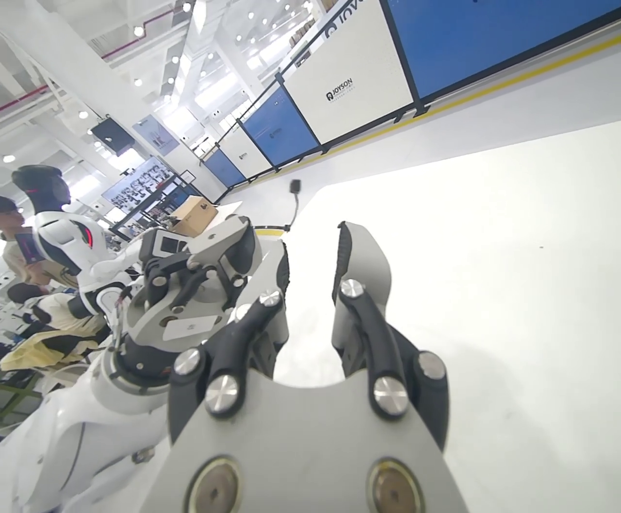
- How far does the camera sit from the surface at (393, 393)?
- 0.057m from the camera.
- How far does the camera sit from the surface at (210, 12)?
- 3.823m from the camera.
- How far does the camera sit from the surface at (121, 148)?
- 3.641m from the camera.
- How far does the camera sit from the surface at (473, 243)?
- 0.298m from the camera.
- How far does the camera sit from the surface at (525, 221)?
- 0.278m from the camera.
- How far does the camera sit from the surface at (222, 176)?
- 4.840m from the camera.
